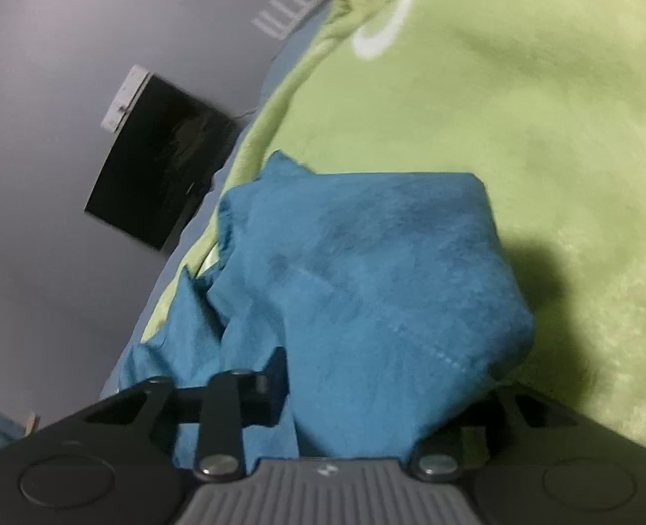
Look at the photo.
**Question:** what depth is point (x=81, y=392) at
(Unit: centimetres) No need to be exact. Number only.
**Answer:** 207

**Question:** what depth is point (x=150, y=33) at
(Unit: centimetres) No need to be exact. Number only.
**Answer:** 144

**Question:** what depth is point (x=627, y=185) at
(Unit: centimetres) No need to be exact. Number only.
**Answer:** 10

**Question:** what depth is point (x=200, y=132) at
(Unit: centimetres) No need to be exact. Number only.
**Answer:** 162

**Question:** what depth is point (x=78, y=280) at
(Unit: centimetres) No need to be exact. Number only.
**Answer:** 205

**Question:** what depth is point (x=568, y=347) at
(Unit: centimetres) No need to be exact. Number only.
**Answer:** 10

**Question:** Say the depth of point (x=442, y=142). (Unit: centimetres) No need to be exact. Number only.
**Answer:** 21

